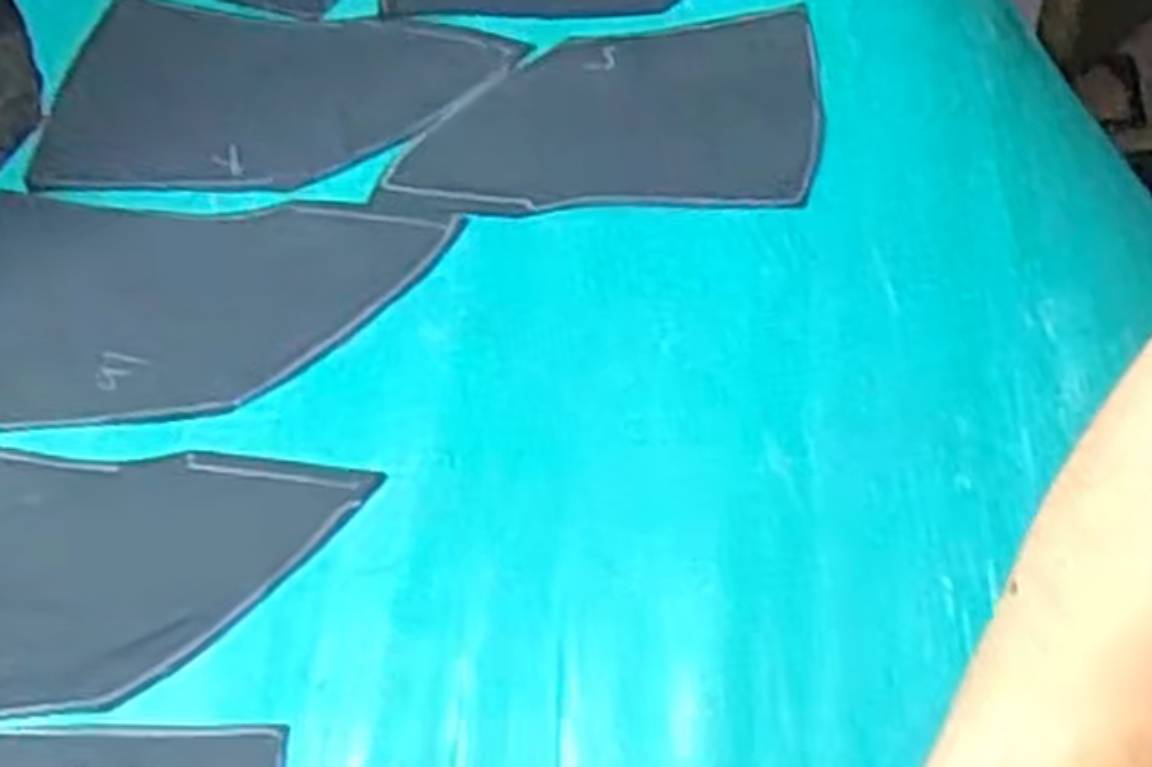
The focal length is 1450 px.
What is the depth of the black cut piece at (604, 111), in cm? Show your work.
Edge pixels: (400, 158), (822, 144)
Real size ≈ 16.2 cm
Size in pixels = √((822 − 400)² + (158 − 144)²) = 422 px
Distance from the camera = focal length × real size ÷ size in pixels = 1450 × 16.2 ÷ 422 = 55.7 cm
